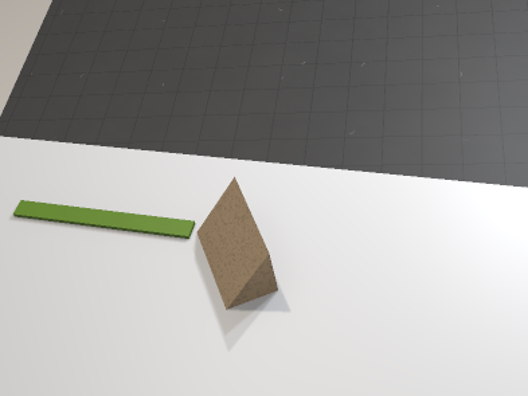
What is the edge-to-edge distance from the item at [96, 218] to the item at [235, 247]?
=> 5 mm
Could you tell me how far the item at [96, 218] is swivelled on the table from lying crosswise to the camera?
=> 15°
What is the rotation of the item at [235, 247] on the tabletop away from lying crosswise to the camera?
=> 71°
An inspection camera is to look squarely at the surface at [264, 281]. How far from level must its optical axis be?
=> 0°
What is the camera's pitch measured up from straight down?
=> 41°
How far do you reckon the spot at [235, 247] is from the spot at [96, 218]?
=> 179 mm
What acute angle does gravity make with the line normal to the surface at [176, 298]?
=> 0°
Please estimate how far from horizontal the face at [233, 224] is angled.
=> 48°
